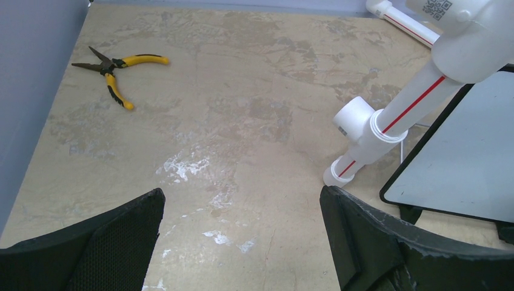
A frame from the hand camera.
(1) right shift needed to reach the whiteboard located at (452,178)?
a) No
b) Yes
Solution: b
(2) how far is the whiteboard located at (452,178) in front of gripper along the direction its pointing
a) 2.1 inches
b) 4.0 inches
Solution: b
